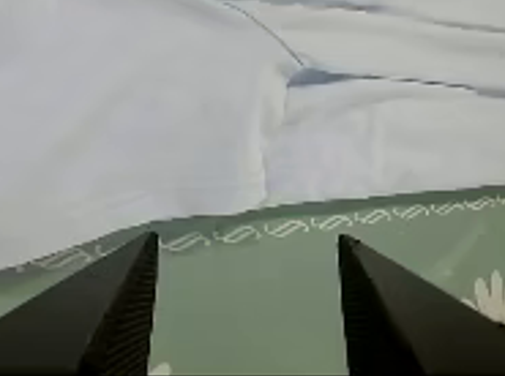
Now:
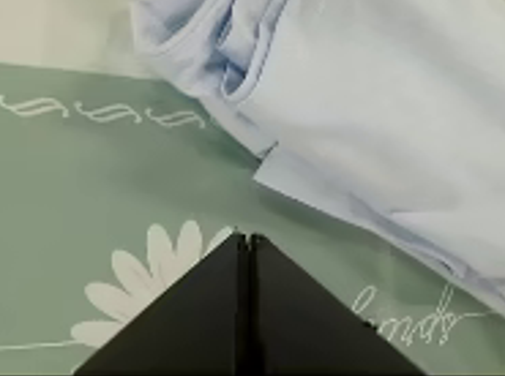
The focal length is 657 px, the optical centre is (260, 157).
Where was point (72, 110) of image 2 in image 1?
out of view
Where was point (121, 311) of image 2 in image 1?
out of view
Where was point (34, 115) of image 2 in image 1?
out of view
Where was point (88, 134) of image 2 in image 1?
out of view
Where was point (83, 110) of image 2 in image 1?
out of view
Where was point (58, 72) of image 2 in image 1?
out of view
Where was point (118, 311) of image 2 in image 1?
out of view
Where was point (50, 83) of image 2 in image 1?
out of view
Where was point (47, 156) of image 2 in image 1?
out of view
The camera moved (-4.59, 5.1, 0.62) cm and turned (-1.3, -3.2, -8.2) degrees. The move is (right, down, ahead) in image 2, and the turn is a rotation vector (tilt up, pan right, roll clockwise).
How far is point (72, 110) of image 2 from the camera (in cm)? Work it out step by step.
Match in image 1: out of view, so can't triangulate
Estimated depth ≈ 31.4 cm
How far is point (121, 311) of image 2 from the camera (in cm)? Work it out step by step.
Match in image 1: out of view, so can't triangulate
Estimated depth ≈ 33.0 cm
